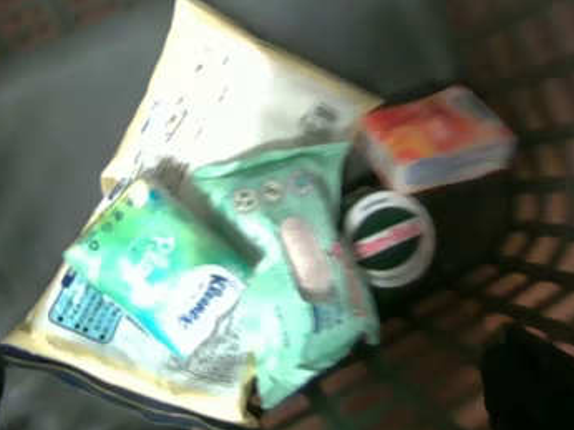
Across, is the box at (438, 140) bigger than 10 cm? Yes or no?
No.
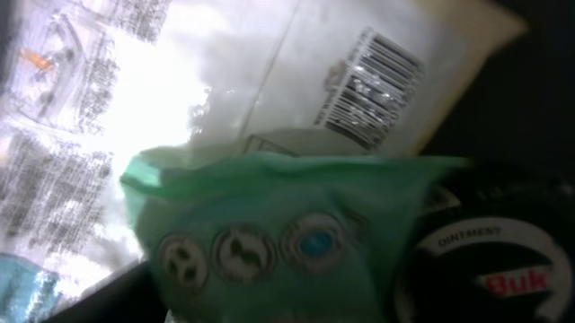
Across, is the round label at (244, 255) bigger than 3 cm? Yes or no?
No.
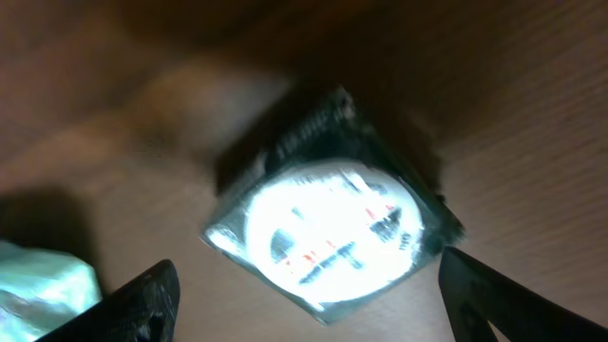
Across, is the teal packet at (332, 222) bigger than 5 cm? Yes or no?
Yes.
